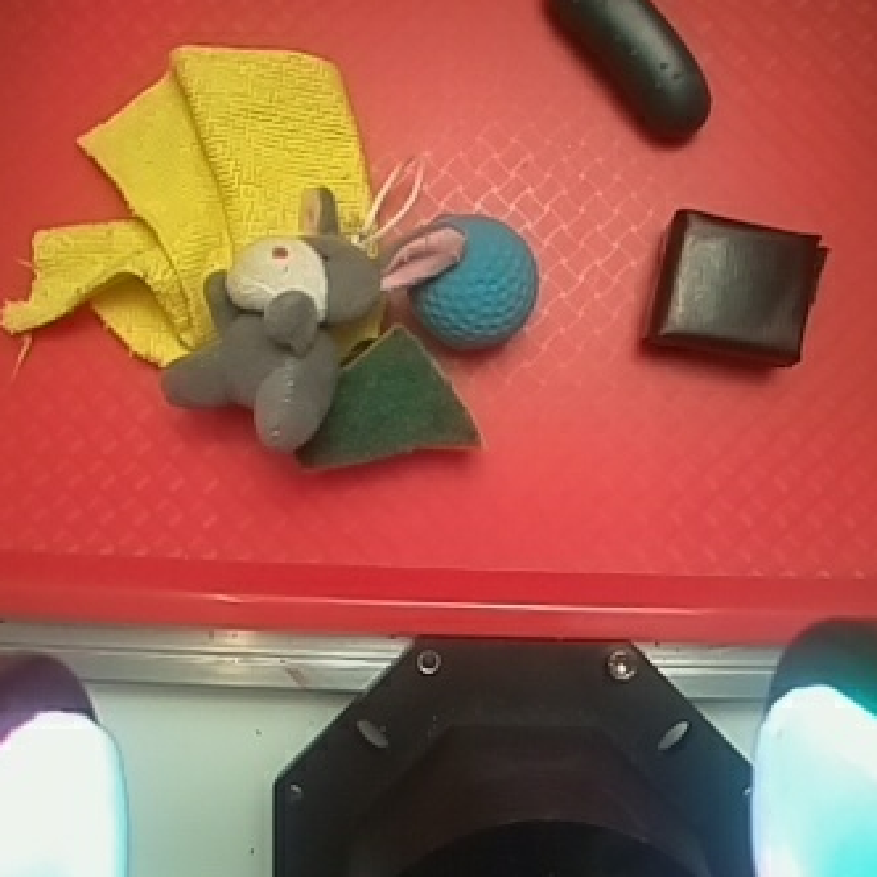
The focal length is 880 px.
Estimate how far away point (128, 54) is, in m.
0.29
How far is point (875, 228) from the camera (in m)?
0.29
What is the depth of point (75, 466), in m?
0.28
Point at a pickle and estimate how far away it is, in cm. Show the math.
Position in the image: (627, 46)
Endpoints: (596, 72), (662, 16)
Apparent size = sqrt((662 - 596)**2 + (72 - 16)**2) = 87 px
Physical size ~ 2.7 cm
Distance from the camera = focal length * physical size / apparent size = 880 * 2.7 / 87 = 27.3 cm
